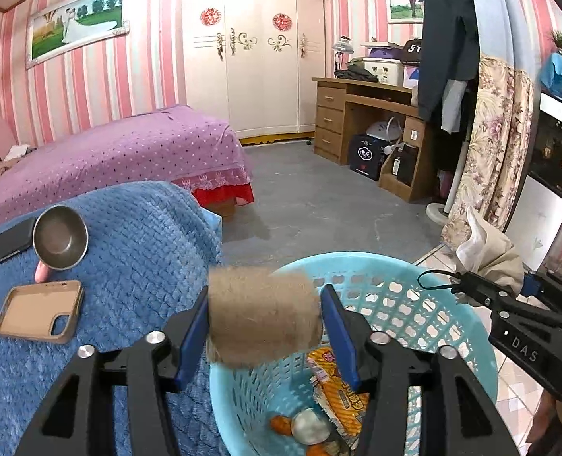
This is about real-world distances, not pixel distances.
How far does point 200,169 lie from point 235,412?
3.160 feet

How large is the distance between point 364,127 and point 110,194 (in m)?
2.00

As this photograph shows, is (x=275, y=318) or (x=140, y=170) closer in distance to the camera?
(x=275, y=318)

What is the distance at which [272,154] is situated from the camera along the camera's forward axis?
2234mm

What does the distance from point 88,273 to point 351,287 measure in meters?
0.30

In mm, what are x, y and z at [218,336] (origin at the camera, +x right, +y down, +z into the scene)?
(-28, 50, 103)

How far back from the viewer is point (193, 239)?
37.0 cm

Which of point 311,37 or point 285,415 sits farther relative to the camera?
point 311,37

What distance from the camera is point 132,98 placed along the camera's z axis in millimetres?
2107

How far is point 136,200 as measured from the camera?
1.092ft

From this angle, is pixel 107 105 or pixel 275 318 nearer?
pixel 275 318

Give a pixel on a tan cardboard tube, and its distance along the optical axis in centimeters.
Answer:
(263, 316), 10.7 centimeters

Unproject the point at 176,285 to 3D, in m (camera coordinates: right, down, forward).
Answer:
(-0.104, 0.057, 0.226)

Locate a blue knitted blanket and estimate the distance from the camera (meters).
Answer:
(140, 256), 0.241 meters

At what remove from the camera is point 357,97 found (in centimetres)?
158.8

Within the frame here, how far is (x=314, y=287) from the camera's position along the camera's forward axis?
0.12 meters

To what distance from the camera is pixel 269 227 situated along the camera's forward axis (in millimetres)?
1220

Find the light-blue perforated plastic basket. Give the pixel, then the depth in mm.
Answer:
(406, 280), 243 mm

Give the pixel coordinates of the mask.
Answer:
(493,252)

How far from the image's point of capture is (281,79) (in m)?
2.27

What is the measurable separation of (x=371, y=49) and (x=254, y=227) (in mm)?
1831
